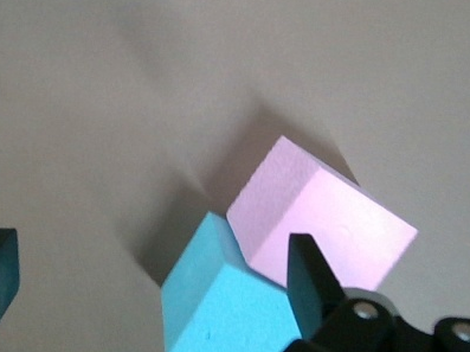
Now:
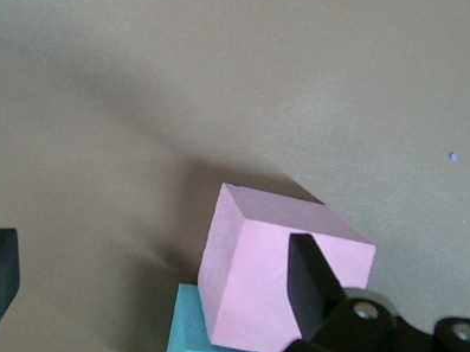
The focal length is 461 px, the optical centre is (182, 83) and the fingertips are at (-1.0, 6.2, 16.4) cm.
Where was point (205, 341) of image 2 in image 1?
[241, 264]
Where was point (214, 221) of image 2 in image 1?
[263, 166]
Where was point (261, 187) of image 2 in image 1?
[311, 151]
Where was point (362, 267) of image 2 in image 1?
[399, 245]
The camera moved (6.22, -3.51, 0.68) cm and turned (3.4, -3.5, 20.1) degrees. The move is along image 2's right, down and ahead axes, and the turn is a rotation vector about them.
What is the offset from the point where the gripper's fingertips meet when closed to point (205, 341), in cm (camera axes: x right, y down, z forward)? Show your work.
Same point in image 1: (241, 264)
Lens distortion: small
Without the rotation = (241, 264) rotated by (-3.4, 3.5, -20.1) degrees = (337, 261)
Disparity in x = 337 - 205 = 132 px
Pixels from centre = 337 - 182 = 155 px
Depth = (focal length · move right - pixels from centre · move ahead) / disparity = (461 · 6.22 - 155 · 0.68) / 132 = (2867.42 - 105.4) / 132 = 2762.02 / 132 = 20.9 cm
Right of the camera = (x - centre x) · depth / focal length = (205 - 182) · 20.9 / 461 = 1.0 cm
Down from the camera = (y - centre y) · depth / focal length = (341 - 83) · 20.9 / 461 = 11.7 cm
Offset = (right, down, depth) - fingertips = (1.0, 11.7, 20.9) - (-1.0, 6.2, 16.4) = (2.0, 5.5, 4.5) cm
Between the fingers? no
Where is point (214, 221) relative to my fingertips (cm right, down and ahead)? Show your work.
Same point in image 1: (263, 166)
Lens distortion: small
Without the rotation = (263, 166) rotated by (-3.4, 3.5, -20.1) degrees = (322, 157)
Disparity in x = 322 - 214 = 108 px
Pixels from centre = 322 - 182 = 140 px
Depth = (focal length · move right - pixels from centre · move ahead) / disparity = (461 · 6.22 - 140 · 0.68) / 108 = (2867.42 - 95.2) / 108 = 2772.22 / 108 = 25.7 cm
Right of the camera = (x - centre x) · depth / focal length = (214 - 182) · 25.7 / 461 = 1.8 cm
Down from the camera = (y - centre y) · depth / focal length = (221 - 83) · 25.7 / 461 = 7.7 cm
Offset = (right, down, depth) - fingertips = (1.8, 7.7, 25.7) - (-1.0, 6.2, 16.4) = (2.8, 1.5, 9.3) cm
Between the fingers? no
